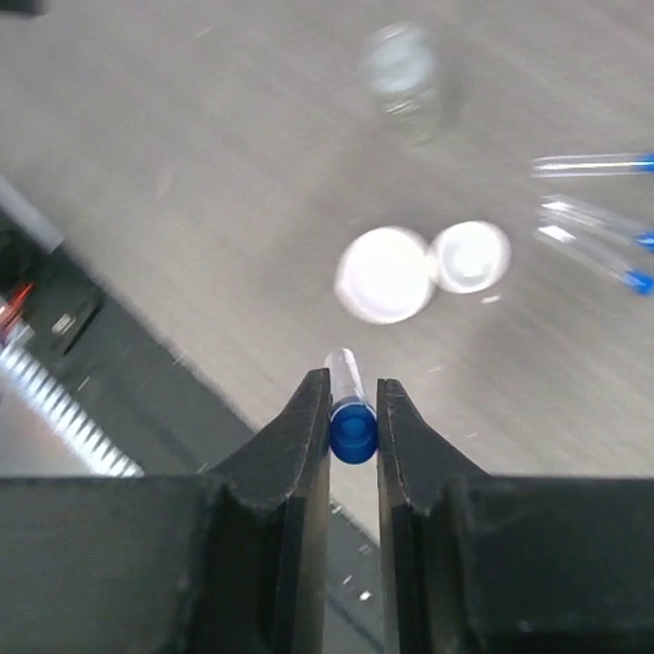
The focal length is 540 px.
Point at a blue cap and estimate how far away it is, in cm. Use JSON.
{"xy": [354, 423], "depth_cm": 13.2}
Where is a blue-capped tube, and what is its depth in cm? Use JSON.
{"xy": [563, 210], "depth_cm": 35.9}
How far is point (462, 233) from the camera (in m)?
0.345
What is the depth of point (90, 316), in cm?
45.2
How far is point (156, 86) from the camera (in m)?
0.439
